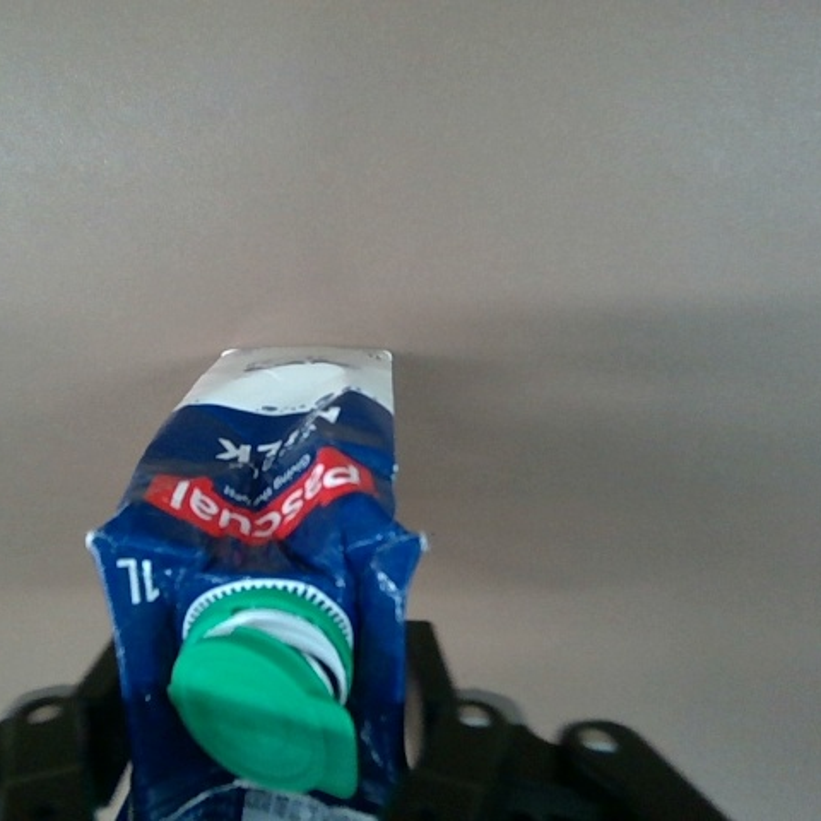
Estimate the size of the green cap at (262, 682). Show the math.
Physical size ≈ 3.4 cm
Opposite edges: (262, 580), (262, 785)
Size in the image = 785 - 580 = 205 px
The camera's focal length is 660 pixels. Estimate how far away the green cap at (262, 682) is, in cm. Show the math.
Distance from the camera = focal length · physical size / size in the image = 660 · 3.4 / 205 = 10.9 cm
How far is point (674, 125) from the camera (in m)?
0.26
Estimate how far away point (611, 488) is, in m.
0.31
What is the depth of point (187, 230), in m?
0.28
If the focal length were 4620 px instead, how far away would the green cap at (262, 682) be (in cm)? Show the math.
Distance from the camera = focal length · physical size / size in the image = 4620 · 3.4 / 205 = 76.6 cm
